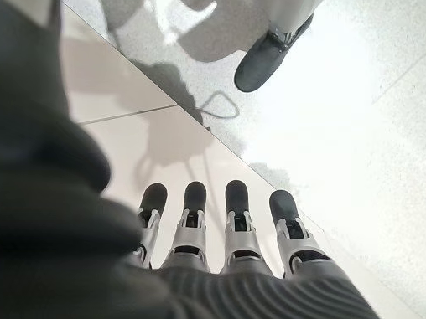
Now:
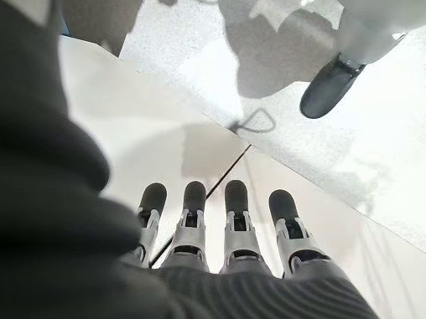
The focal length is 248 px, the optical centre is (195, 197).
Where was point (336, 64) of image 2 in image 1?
[268, 35]
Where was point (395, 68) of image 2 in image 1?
[319, 53]
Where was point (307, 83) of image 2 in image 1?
[243, 53]
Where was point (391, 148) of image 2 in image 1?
[306, 130]
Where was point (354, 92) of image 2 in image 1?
[281, 70]
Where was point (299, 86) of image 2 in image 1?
[233, 55]
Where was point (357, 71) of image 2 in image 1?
[286, 47]
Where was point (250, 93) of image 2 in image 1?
[186, 53]
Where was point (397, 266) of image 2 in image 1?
hidden
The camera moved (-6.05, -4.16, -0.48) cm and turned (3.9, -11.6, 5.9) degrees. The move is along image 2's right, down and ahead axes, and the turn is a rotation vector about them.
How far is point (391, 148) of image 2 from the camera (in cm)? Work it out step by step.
In image 1: (306, 130)
Lens distortion: small
With the camera's turn undone = (306, 130) rotated by (-3.9, 11.6, -5.9) degrees = (362, 126)
Disparity in x = 362 - 391 = -29 px
Pixels from centre = 362 - 195 = 167 px
Depth = (focal length * move right - pixels from centre * move ahead) / disparity = (248 * (-6.05) - 167 * (-0.48)) / (-29) = (-1500.4 - (-80.16)) / (-29) = -1420.24 / (-29) = 49.0 cm
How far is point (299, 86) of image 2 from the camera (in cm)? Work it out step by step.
In image 1: (233, 55)
Lens distortion: small
With the camera's turn undone = (233, 55) rotated by (-3.9, 11.6, -5.9) degrees = (270, 65)
Disparity in x = 270 - 299 = -29 px
Pixels from centre = 270 - 195 = 75 px
Depth = (focal length * move right - pixels from centre * move ahead) / disparity = (248 * (-6.05) - 75 * (-0.48)) / (-29) = (-1500.4 - (-36)) / (-29) = -1464.4 / (-29) = 50.5 cm
